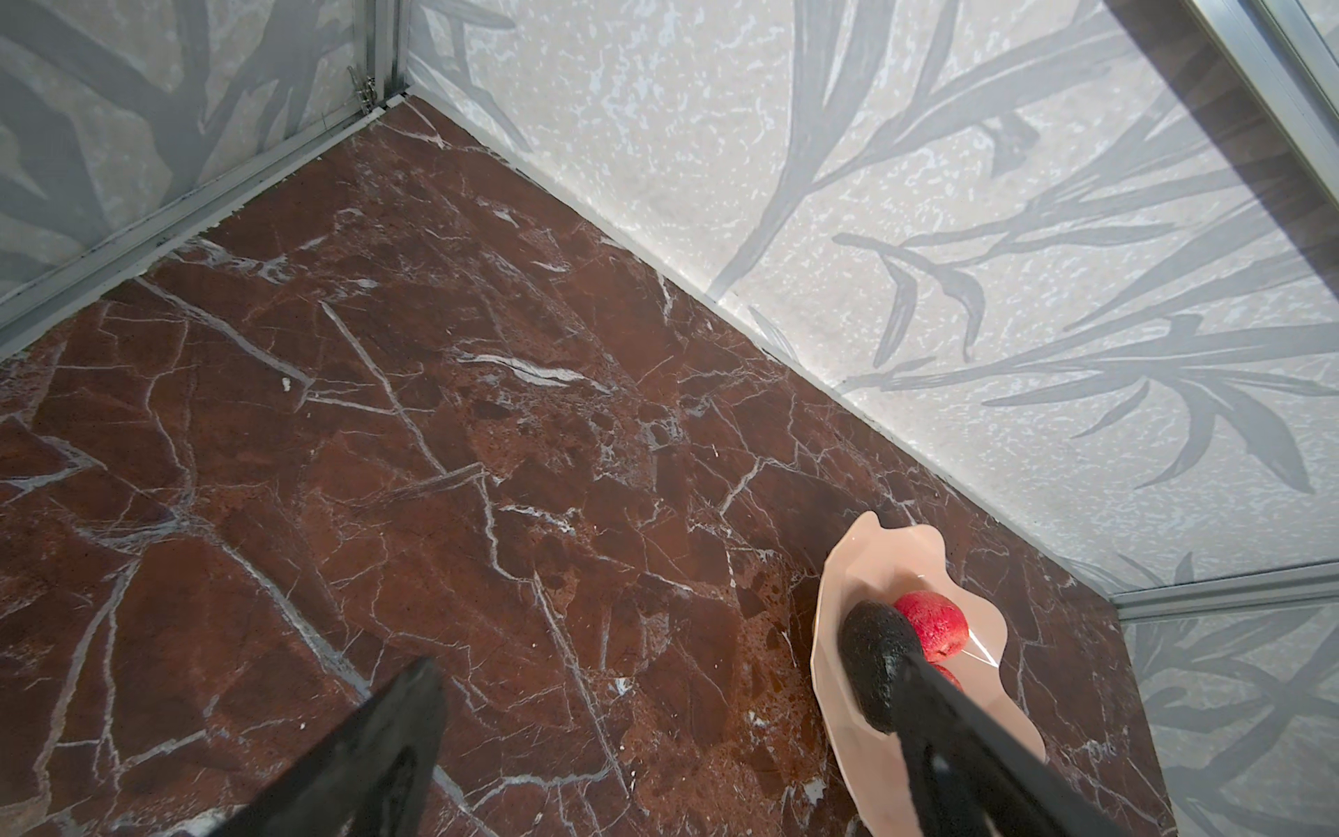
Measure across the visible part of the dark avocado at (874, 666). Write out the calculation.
Physical size ≈ 6.3 cm
Edge pixels: (848, 677), (922, 649)
Size in pixels = √((922 − 848)² + (677 − 649)²) = 79 px
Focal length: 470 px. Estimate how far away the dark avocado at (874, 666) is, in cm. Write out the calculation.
Distance from the camera = focal length × physical size ÷ size in pixels = 470 × 6.3 ÷ 79 = 37.5 cm
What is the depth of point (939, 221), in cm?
43.7
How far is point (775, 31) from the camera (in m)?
0.369
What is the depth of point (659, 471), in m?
0.402
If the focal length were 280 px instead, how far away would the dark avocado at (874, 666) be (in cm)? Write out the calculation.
Distance from the camera = focal length × physical size ÷ size in pixels = 280 × 6.3 ÷ 79 = 22.3 cm
